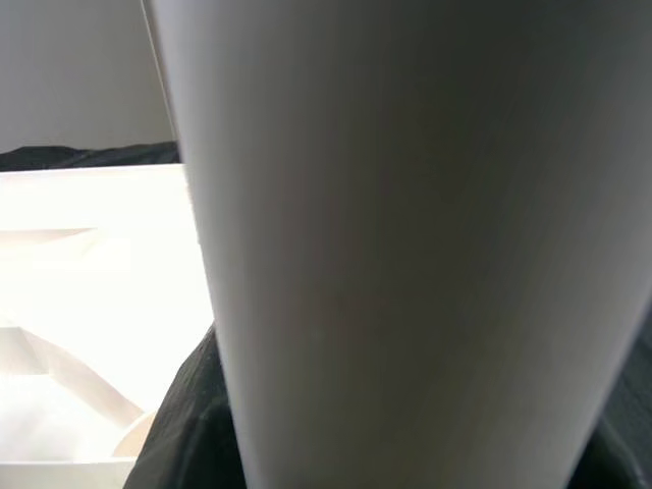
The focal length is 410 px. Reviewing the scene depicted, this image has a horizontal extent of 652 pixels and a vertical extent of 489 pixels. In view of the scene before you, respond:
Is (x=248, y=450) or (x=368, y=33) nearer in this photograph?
(x=368, y=33)

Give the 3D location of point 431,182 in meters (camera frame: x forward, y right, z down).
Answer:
(0.045, 0.011, -0.006)

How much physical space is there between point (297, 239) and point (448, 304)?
2.1 centimetres

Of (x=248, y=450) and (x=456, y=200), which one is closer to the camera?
(x=456, y=200)

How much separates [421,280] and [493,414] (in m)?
0.027

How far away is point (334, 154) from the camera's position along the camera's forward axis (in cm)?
4.6

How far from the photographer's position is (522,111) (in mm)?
42

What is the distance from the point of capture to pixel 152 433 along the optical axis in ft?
0.215

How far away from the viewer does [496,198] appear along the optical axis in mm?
46

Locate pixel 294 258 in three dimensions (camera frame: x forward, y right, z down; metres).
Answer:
(0.053, -0.004, 0.002)

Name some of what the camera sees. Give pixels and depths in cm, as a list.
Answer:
- leg [408, 246]: 4.8 cm

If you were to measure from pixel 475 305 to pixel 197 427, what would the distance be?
43 mm

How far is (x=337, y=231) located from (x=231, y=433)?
3.9 centimetres

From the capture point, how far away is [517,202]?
0.153ft

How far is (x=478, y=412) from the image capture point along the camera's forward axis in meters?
0.061

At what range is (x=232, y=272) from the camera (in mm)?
62

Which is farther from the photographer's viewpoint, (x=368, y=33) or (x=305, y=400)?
(x=305, y=400)

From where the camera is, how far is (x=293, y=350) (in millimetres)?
58
